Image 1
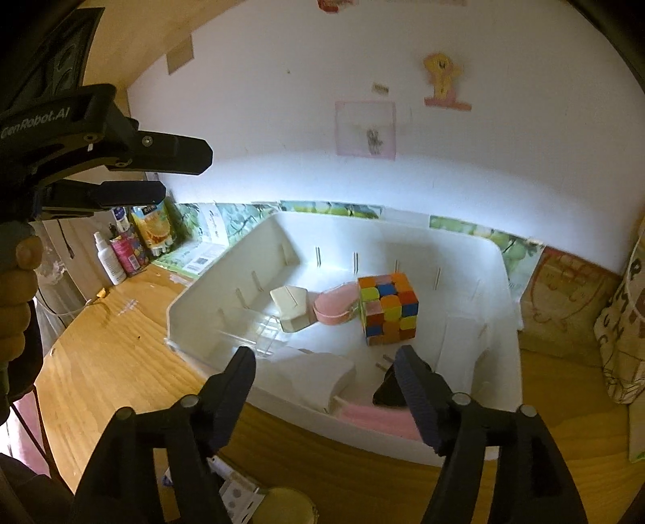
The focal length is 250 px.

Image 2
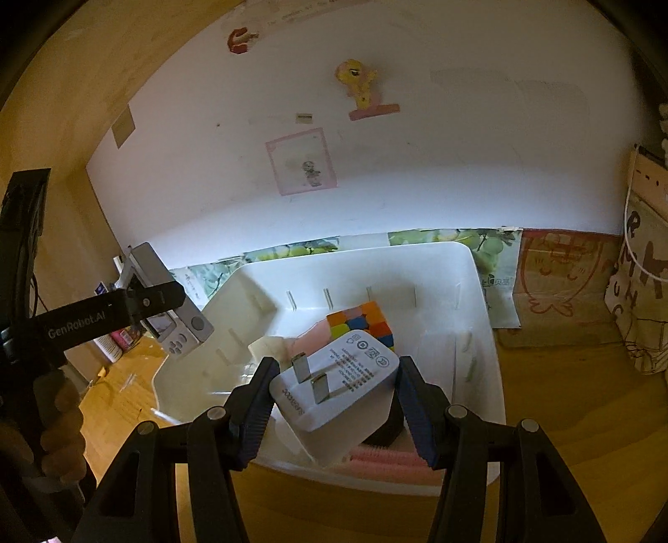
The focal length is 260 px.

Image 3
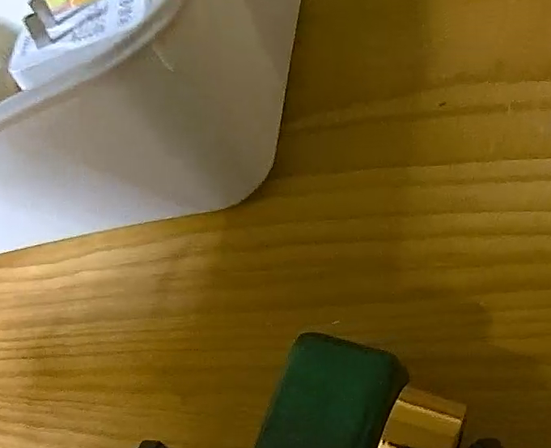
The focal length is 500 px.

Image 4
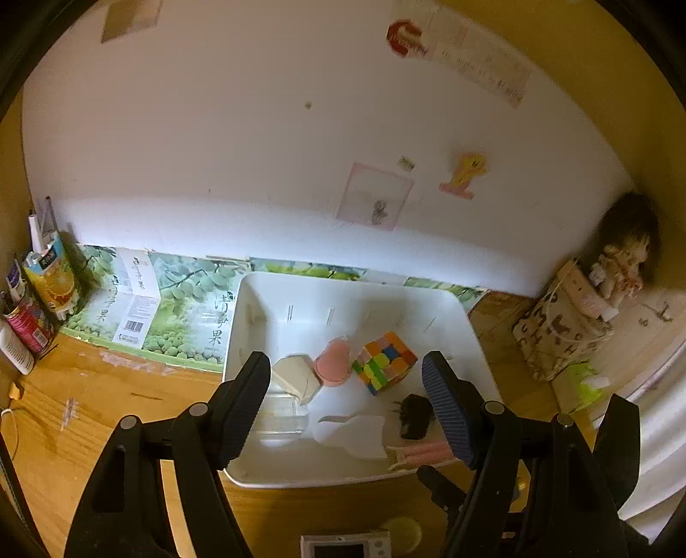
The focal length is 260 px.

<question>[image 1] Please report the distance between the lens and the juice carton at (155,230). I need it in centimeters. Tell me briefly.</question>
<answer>The juice carton at (155,230) sits about 45.0 cm away.</answer>
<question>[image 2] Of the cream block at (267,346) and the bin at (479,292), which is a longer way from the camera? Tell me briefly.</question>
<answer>Farther: the cream block</answer>
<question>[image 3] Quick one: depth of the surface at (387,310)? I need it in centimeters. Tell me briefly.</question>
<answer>Estimated at 15.6 cm.</answer>
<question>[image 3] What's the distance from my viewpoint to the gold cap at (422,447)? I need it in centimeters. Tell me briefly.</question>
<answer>Estimated at 9.2 cm.</answer>
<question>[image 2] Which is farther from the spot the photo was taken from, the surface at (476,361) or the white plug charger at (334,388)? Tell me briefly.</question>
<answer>The more distant is the surface at (476,361).</answer>
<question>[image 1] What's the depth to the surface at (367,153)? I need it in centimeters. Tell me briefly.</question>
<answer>About 25.9 cm from the camera.</answer>
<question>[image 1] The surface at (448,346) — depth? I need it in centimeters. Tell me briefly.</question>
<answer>Its depth is about 18.7 cm.</answer>
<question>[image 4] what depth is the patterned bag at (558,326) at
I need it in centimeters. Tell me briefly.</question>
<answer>36.2 cm.</answer>
